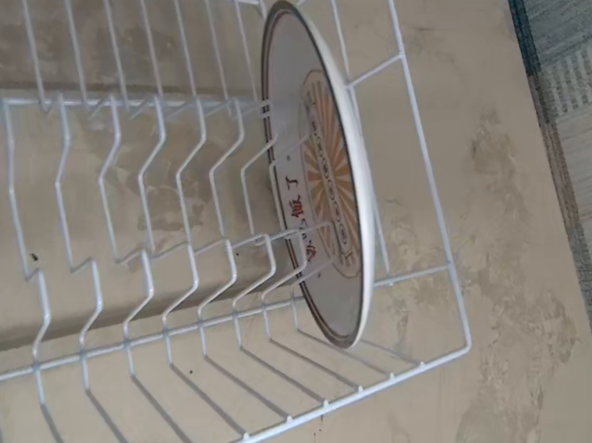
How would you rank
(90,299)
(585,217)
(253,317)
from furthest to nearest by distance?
1. (585,217)
2. (253,317)
3. (90,299)

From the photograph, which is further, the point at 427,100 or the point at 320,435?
the point at 427,100

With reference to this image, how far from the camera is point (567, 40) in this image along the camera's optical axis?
0.69 m

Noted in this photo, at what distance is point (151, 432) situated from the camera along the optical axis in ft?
1.12

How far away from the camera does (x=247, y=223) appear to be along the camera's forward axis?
0.41 metres

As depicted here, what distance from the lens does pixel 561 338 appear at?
23.77 inches

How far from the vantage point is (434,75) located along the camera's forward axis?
1.886ft

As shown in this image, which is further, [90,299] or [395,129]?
[395,129]

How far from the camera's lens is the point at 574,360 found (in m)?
0.61

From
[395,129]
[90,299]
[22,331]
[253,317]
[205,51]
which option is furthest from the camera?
[395,129]

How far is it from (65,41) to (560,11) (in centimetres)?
61.4

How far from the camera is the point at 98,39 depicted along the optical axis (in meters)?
0.38

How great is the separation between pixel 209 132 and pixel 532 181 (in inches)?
16.48

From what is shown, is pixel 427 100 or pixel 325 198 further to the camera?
pixel 427 100

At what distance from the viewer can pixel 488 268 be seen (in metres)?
0.56

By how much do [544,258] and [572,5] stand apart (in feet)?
1.02

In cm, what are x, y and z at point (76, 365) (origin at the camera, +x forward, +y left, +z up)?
(32.7, 13.8, -8.6)

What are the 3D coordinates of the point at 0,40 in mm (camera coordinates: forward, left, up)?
(347, 188, 106)

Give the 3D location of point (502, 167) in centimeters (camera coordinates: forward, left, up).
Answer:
(60.8, -23.9, 5.7)

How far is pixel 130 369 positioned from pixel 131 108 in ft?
0.56

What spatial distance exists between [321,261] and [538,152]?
1.383 feet

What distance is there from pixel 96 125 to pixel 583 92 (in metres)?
0.60

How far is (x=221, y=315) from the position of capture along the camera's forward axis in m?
0.39
